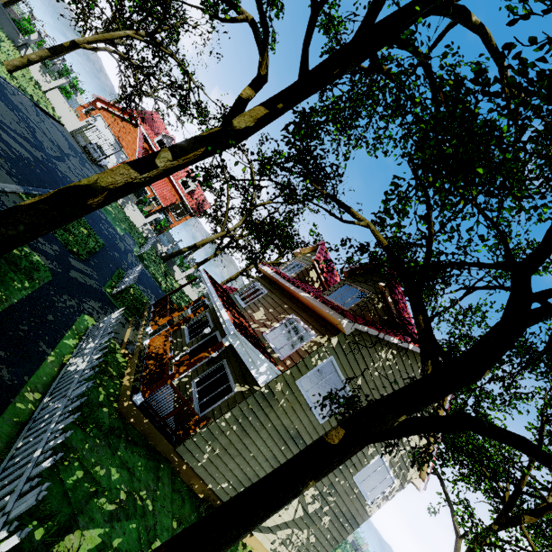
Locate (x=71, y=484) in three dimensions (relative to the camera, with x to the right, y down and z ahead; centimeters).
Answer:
(-336, 342, 473)

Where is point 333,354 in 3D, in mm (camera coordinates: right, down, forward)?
(1785, 2425, 8953)

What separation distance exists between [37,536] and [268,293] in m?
10.6

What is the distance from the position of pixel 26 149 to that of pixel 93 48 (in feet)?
34.5

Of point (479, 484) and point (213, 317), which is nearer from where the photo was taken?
point (213, 317)

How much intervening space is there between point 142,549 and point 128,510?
0.69 m

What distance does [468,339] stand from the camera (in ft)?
86.5

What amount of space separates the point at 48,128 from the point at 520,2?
24509 mm

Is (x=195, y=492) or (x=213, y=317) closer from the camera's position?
(x=195, y=492)

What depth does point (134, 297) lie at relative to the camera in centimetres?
1355

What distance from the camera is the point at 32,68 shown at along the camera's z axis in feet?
75.9

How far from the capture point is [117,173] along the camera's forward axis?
21.5ft

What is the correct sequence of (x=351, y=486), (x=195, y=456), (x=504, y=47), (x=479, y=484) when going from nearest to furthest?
(x=504, y=47) → (x=195, y=456) → (x=351, y=486) → (x=479, y=484)

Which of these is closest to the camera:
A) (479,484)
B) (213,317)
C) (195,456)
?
(195,456)

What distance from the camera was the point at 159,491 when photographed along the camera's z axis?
22.2 feet

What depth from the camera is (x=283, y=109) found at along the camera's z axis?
8.12 meters

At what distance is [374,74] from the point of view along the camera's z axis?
1153cm

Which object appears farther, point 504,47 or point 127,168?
point 127,168

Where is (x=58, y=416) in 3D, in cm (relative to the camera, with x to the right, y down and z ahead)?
(-328, 213, 434)

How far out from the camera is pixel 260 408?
27.8ft

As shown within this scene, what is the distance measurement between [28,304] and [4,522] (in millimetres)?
4865

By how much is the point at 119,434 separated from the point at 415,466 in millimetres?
11190

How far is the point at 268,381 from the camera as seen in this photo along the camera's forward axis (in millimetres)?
8381
